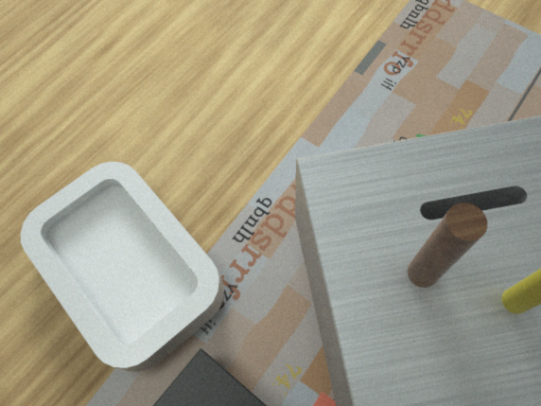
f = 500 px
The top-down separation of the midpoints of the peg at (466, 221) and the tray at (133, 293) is 12 centimetres.
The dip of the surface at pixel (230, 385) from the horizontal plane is 0°.
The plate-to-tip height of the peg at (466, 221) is 4 centimetres.
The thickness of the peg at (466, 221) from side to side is 1 centimetre.
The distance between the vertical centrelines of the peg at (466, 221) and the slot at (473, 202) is 3 centimetres.
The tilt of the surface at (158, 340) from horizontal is 1°.
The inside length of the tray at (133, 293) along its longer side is 7 centimetres.
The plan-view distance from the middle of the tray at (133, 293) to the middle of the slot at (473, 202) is 13 centimetres.
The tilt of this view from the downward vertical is 24°.
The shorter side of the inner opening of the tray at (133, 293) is 4 centimetres.
